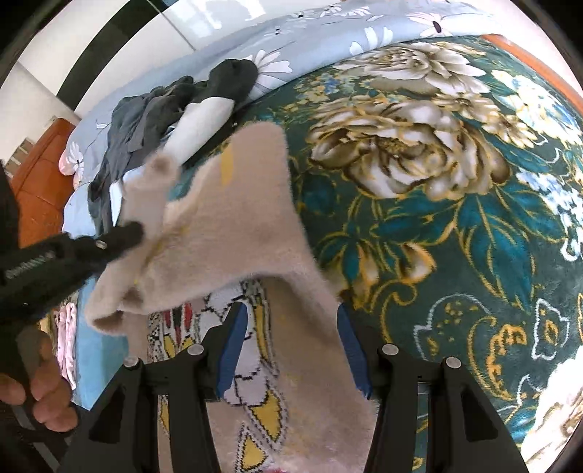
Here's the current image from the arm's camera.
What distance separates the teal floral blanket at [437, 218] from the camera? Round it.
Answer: about 6 in
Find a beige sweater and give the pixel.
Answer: [233, 222]
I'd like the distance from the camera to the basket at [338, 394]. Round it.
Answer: not in the image
